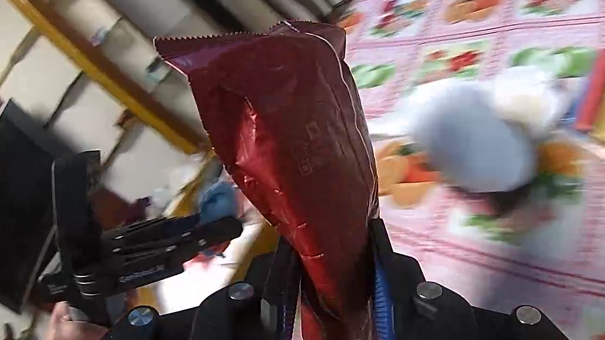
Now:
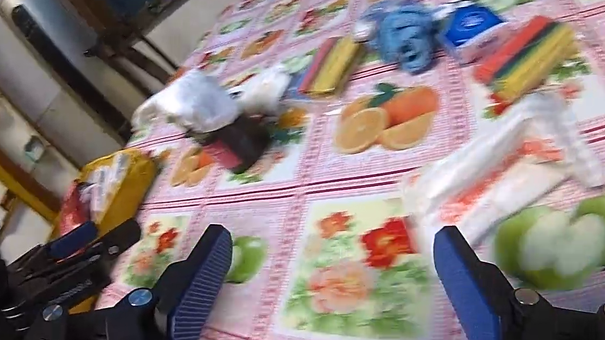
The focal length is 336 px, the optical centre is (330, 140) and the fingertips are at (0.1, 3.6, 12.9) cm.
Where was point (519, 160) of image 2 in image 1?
out of view
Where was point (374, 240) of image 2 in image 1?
out of view
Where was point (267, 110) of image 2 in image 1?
[530, 136]
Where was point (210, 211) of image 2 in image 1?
[438, 263]
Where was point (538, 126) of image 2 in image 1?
out of view
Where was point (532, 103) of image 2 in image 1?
out of view
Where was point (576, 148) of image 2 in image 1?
out of view
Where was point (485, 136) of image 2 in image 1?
out of view
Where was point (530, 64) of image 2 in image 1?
out of view
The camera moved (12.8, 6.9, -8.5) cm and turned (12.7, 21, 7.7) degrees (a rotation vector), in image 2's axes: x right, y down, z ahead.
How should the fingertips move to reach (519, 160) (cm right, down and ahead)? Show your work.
Match in image 1: out of view, so can't triangulate
Estimated depth ≈ 15.9 cm
Right of the camera ≈ 10.1 cm
Down from the camera ≈ 1.0 cm
Offset = (right, down, depth) - fingertips = (10.1, 1.0, 15.9) - (0.1, 3.6, 12.9) = (10.0, -2.6, 3.0) cm
Would the fingertips close on that exact spot? no
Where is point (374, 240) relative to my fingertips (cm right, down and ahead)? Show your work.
Match in image 1: out of view, so can't triangulate
Estimated depth ≈ 19.9 cm
Right of the camera ≈ 2.7 cm
Down from the camera ≈ 6.2 cm
Offset = (right, down, depth) - fingertips = (2.7, 6.2, 19.9) - (0.1, 3.6, 12.9) = (2.6, 2.6, 7.0) cm
Would the fingertips close on that exact spot? no
